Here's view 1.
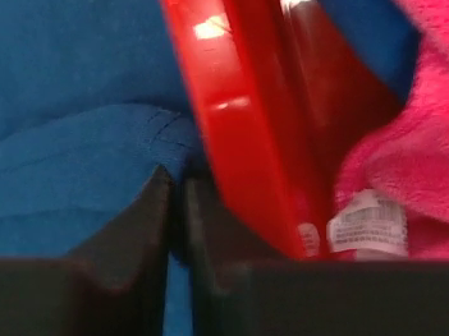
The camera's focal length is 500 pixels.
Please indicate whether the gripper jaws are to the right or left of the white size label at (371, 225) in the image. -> Left
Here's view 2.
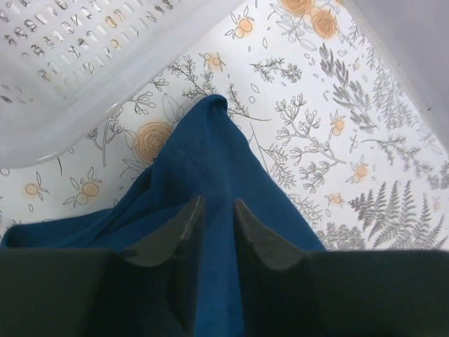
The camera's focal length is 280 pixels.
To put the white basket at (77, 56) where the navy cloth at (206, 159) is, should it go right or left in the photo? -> Right
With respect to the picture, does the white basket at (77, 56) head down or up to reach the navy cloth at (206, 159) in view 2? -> Down
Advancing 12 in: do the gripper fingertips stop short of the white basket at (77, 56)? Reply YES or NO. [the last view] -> NO
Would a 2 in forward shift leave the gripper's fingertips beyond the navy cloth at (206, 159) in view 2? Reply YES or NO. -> NO
